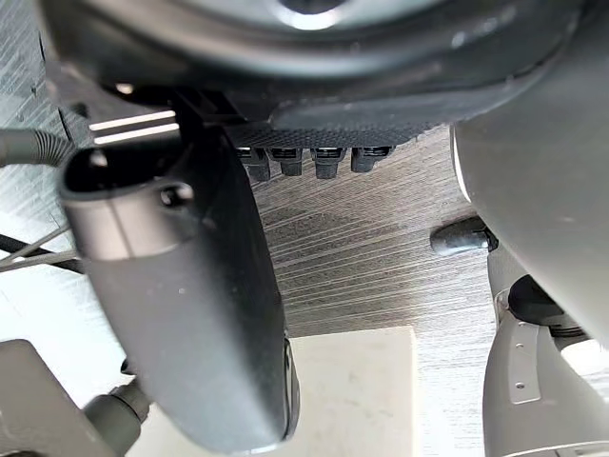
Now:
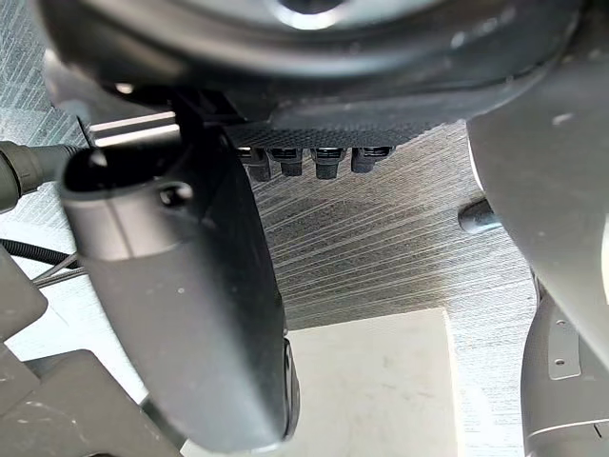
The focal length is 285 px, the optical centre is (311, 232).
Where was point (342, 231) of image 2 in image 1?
[318, 243]
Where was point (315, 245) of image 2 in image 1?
[291, 255]
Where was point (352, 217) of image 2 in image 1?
[329, 230]
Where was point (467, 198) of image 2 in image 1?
[439, 220]
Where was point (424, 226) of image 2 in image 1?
[398, 244]
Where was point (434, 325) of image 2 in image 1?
[400, 343]
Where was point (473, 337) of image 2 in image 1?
[437, 357]
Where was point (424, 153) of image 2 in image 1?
[402, 174]
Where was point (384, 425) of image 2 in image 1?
[344, 442]
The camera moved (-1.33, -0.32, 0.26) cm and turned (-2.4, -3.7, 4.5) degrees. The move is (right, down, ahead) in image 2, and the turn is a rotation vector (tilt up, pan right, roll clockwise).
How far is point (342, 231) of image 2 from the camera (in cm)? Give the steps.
Same point in image 1: (318, 243)
Lens distortion: small
Corrected for the turn = (318, 243) rotated by (2.4, 3.7, -4.5) degrees = (337, 230)
Shift in x = 337 - 342 = -5 px, too small to triangulate
Depth ≈ 80.6 cm
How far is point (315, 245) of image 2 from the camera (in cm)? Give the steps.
Same point in image 1: (291, 255)
Lens distortion: small
Corrected for the turn = (291, 255) rotated by (2.4, 3.7, -4.5) degrees = (311, 244)
Shift in x = 311 - 315 = -4 px, too small to triangulate
Depth ≈ 85.5 cm
